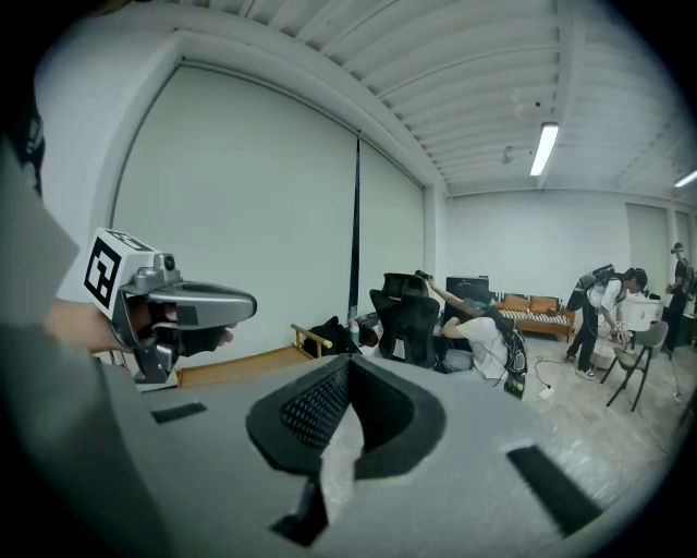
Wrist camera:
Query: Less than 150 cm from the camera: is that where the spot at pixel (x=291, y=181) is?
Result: yes
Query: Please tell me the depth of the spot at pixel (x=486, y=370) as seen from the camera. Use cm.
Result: 90.4 cm
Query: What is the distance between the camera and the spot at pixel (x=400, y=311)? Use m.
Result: 1.132 m
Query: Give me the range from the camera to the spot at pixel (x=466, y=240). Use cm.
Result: 308.5 cm
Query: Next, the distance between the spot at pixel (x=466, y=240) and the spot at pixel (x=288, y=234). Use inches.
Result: 139.5 in
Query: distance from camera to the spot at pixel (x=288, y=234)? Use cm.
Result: 110.5 cm
